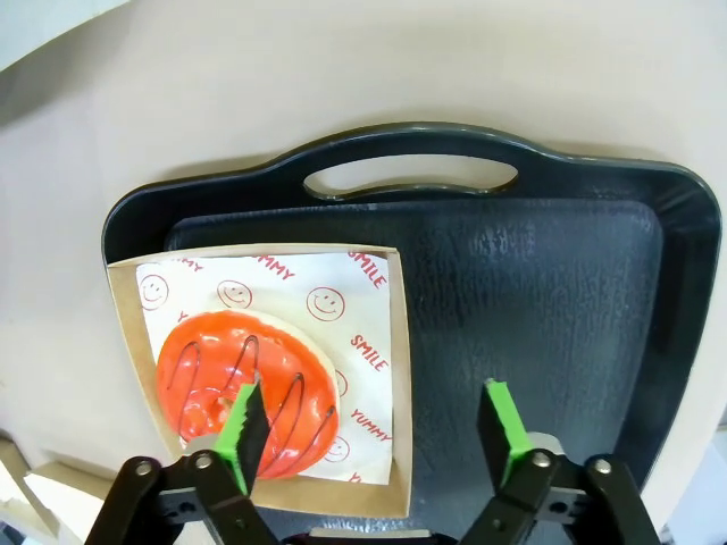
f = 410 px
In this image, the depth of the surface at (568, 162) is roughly 14 cm.
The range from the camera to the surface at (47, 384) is 25 cm.
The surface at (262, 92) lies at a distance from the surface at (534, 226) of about 13 cm.
